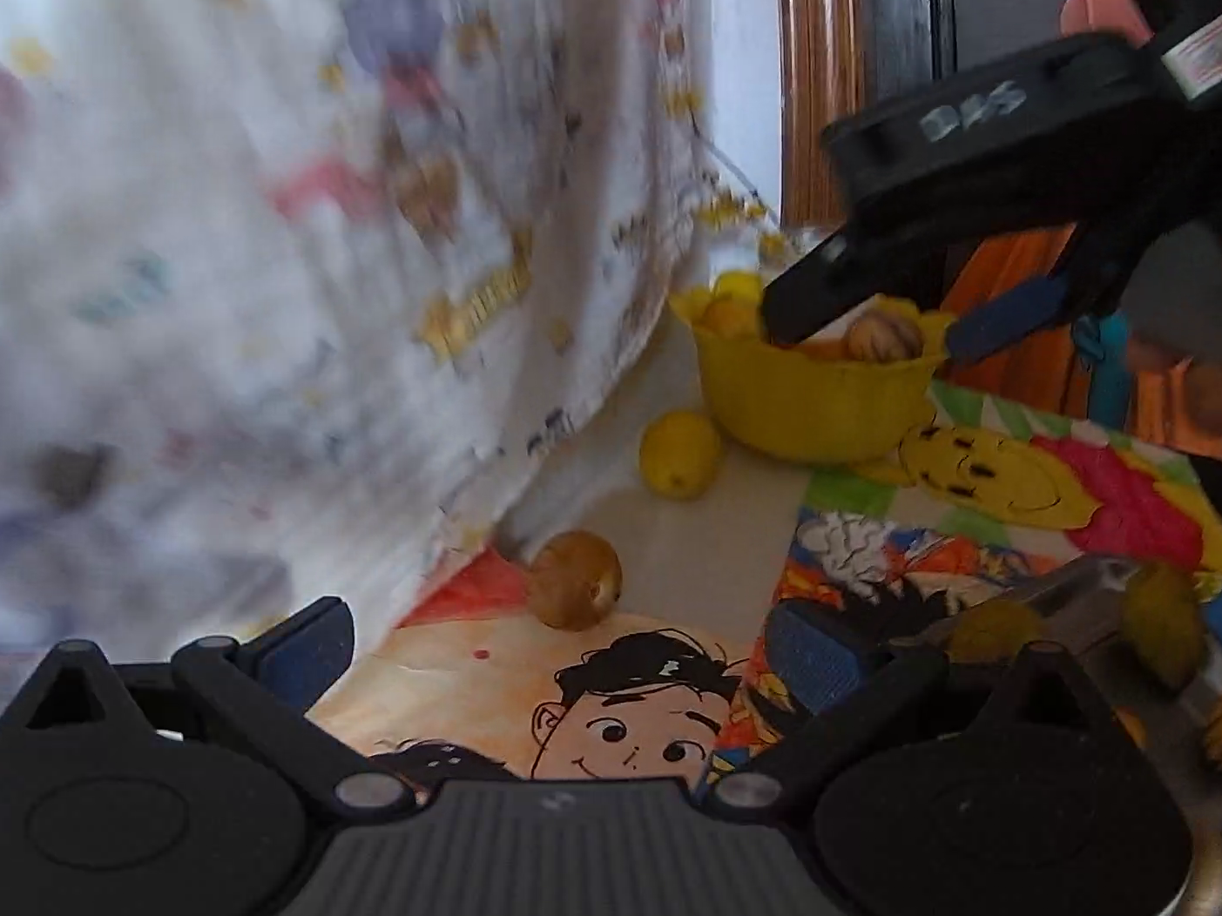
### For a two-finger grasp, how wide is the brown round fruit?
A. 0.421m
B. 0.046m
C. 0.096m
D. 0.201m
B

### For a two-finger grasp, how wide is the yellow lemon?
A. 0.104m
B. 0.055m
B

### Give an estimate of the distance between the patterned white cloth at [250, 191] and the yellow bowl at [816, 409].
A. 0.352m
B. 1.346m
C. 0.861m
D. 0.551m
A

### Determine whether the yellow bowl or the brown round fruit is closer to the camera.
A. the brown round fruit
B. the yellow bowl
A

